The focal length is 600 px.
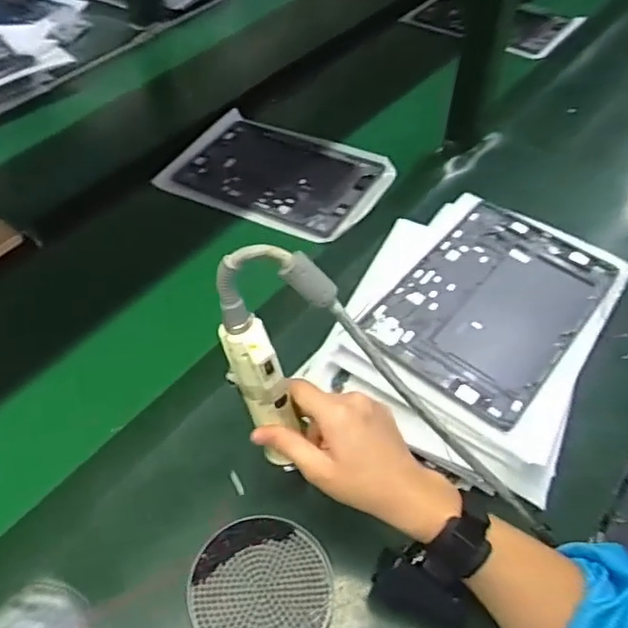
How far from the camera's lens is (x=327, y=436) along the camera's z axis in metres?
0.438

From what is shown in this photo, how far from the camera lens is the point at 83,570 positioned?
1.577 feet

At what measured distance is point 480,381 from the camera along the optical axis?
1.791ft

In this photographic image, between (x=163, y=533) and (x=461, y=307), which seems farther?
(x=461, y=307)

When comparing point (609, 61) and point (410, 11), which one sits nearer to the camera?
point (609, 61)

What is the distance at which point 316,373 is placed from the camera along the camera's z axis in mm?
583

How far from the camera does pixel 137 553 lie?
1.613 ft

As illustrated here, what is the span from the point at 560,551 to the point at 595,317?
0.763 feet

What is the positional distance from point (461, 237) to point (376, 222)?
0.125m

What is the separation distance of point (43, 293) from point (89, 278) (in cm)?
5.8

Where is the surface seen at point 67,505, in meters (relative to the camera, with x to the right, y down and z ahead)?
(-0.219, 0.170, 0.518)

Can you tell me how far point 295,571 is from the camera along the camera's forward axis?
0.481 meters

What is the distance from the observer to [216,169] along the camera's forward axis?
2.768 ft

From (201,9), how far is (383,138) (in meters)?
0.432

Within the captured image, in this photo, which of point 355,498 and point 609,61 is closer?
point 355,498

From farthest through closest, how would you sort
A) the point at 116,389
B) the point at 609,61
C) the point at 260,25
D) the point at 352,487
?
the point at 260,25 > the point at 609,61 > the point at 116,389 > the point at 352,487

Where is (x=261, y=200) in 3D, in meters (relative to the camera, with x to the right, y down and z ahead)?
(-0.070, -0.151, 0.798)

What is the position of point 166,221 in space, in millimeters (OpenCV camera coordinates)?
(-194, -121, 779)

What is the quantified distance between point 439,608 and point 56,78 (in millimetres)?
974

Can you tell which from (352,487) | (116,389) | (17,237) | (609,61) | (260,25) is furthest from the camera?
(260,25)

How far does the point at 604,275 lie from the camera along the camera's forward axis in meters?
0.620

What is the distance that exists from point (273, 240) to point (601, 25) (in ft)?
2.474

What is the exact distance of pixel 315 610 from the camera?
46.3cm
